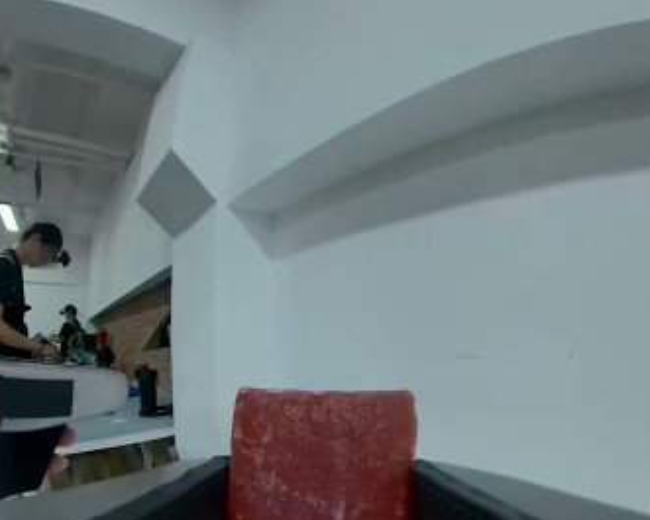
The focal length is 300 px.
What is the distance between the camera and the red block at (x=323, y=477)? Report lengths in millimetres.
Answer: 75
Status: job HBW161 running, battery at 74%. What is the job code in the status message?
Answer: HBW161
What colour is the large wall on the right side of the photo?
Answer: White
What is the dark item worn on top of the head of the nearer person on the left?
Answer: A cap
Depth to the spot at (x=552, y=187), please. Report lengths in millimetres.
Answer: 423
Tell me how far into the scene the spot at (x=162, y=267) sits, measured from the camera. Report lengths in millimetres.
Answer: 1353
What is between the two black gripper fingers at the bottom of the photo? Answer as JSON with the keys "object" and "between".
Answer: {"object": "red block", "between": "black gripper fingers"}
